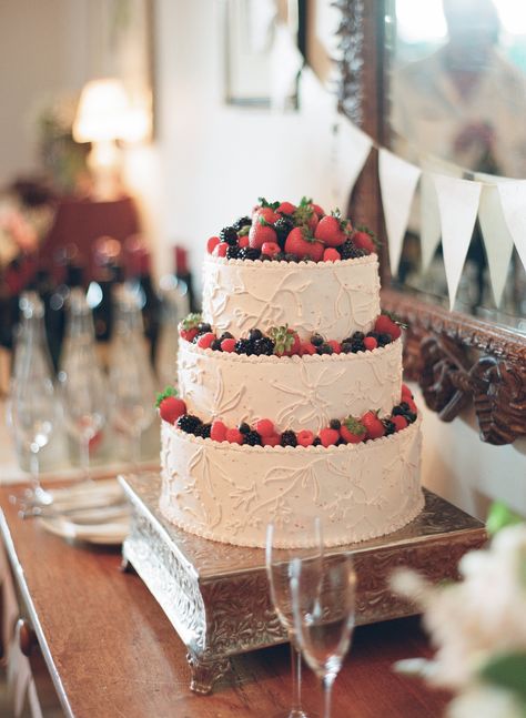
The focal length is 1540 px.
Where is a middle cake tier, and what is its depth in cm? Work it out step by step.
Position in the image: (289, 386)
Edges: (180, 386), (400, 384)
Span in pixels = √((400 − 180)² + (386 − 384)²) = 220 px
Real span ≈ 27.6 cm
Depth = focal length × real span ÷ span in pixels = 1540 × 27.6 ÷ 220 = 193.2 cm
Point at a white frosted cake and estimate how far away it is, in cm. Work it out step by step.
Position in the image: (291, 390)
Edges: (291, 206), (291, 546)
Span in pixels = 546 − 206 = 340 px
Real span ≈ 42.9 cm
Depth = focal length × real span ÷ span in pixels = 1540 × 42.9 ÷ 340 = 194.3 cm
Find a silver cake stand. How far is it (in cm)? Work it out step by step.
Position in the image: (239, 576)
Edges: (149, 586), (482, 543)
Span in pixels = √((482 − 149)² + (586 − 543)²) = 336 px
Real span ≈ 42.3 cm
Depth = focal length × real span ÷ span in pixels = 1540 × 42.3 ÷ 336 = 193.9 cm
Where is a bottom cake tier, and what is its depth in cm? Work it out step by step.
Position in the image: (291, 487)
Edges: (162, 487), (420, 487)
Span in pixels = 420 − 162 = 258 px
Real span ≈ 32.6 cm
Depth = focal length × real span ÷ span in pixels = 1540 × 32.6 ÷ 258 = 194.6 cm
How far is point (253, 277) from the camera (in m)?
1.938
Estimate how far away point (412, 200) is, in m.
2.320
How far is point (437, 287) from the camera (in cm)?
229.5
